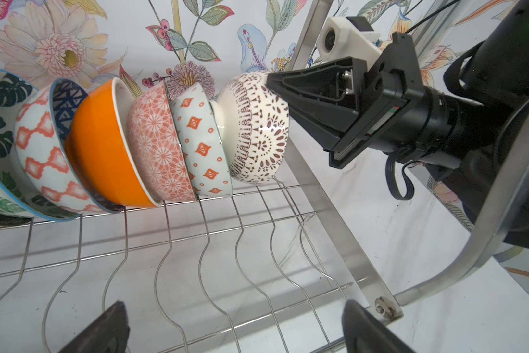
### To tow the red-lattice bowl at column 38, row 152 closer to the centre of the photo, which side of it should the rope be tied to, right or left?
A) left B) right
B

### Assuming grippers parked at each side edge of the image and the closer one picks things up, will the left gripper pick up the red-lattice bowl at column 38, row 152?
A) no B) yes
B

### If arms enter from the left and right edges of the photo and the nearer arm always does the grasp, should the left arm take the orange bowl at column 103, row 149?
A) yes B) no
A

